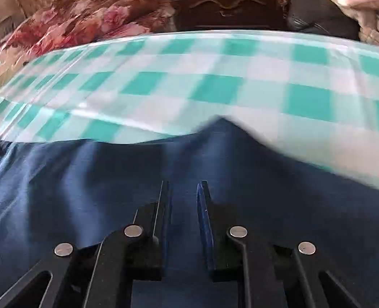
What's the spatial distance between the green-checked table seen at (215, 82) and the spot at pixel (71, 90)?
10.6 in.
So how far away from us is the spot at pixel (62, 252) in this picture?
2.4 in.
Which is the closer of the two, the spot at pixel (54, 147) or the spot at pixel (291, 230)?
The spot at pixel (291, 230).
How far into the scene is the green-checked table seen at (215, 82), counting from the camera?
10.5 in.
Please report the distance between the lens and the spot at pixel (71, 90).
14.1 in.
Tell me if the spot at pixel (58, 160) is farther away than the spot at pixel (357, 210). Return a boolean.
True
Need depth of the spot at pixel (299, 68) from the camera.
9.8 in.
If you stretched a string from the spot at pixel (357, 210) straight to the spot at pixel (299, 68), how long would it be?
8.0 in.
